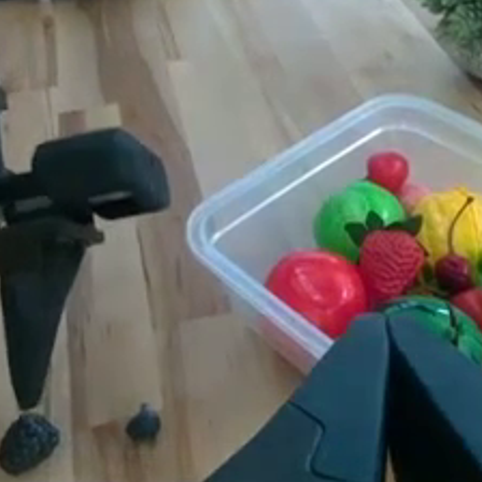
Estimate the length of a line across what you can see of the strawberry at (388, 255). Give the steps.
True size ≈ 3.4 cm
Opposite edges: (357, 265), (421, 246)
Apparent size = sqrt((421 - 357)^2 + (265 - 246)^2) = 67 px
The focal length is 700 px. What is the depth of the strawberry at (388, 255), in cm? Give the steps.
Depth = focal length * true size / apparent size = 700 * 3.4 / 67 = 35.5 cm
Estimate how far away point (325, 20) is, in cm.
62.8
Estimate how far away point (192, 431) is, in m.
0.331
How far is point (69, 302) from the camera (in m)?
0.392
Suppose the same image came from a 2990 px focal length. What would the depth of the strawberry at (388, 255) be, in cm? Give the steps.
Depth = focal length * true size / apparent size = 2990 * 3.4 / 67 = 151.7 cm
